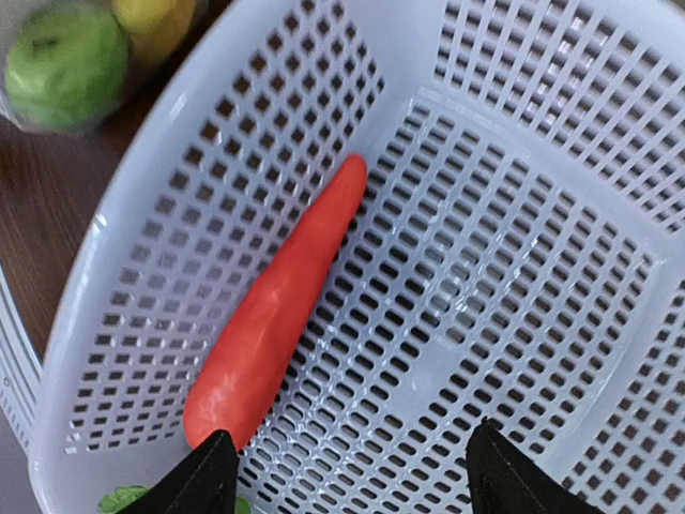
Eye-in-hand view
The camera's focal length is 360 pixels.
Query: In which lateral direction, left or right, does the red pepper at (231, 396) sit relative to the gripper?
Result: Left, no doubt.
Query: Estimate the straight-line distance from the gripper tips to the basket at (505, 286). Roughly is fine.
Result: Close to 12 cm.
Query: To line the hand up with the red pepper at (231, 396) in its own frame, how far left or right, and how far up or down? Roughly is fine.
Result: Move 6 cm to the left and 3 cm down.
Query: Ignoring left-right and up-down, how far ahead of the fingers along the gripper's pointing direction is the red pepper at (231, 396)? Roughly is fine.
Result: I'd say 5 cm.
